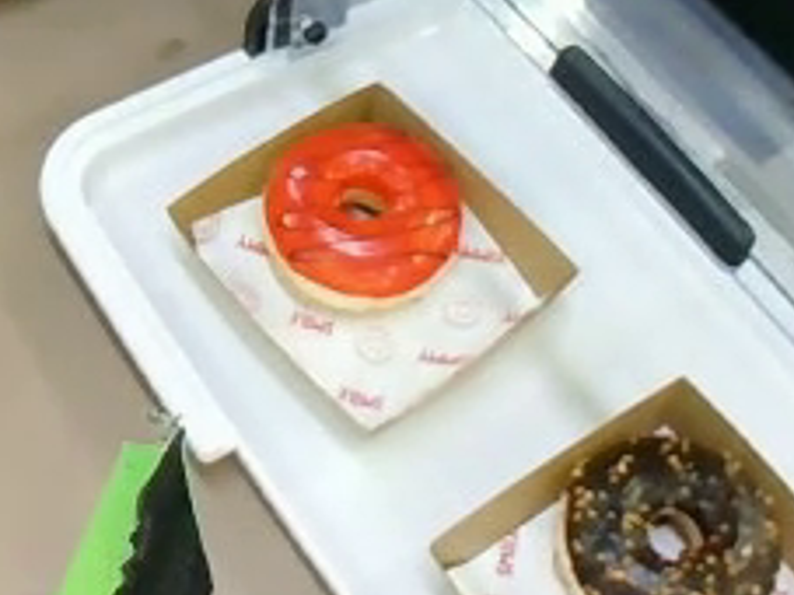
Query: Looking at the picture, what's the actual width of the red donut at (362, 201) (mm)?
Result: approx. 86 mm
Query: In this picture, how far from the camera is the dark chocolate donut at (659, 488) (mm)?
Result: approx. 508 mm
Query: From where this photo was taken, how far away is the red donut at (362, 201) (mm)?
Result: approx. 570 mm
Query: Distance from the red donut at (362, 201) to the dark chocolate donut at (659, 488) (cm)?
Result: approx. 18.4 cm
